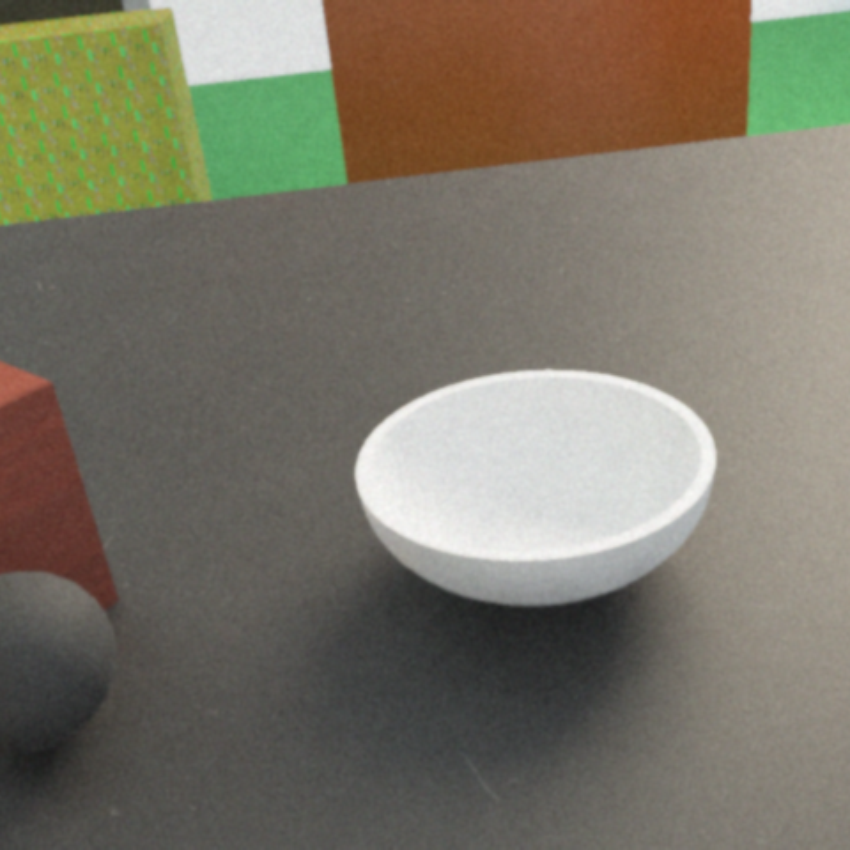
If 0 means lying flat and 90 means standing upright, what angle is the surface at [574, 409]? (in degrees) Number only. 70
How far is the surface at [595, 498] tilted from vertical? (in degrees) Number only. 61
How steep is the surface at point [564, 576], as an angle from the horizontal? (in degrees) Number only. 80
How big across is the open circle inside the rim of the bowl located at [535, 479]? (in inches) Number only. 4
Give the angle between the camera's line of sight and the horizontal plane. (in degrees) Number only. 29
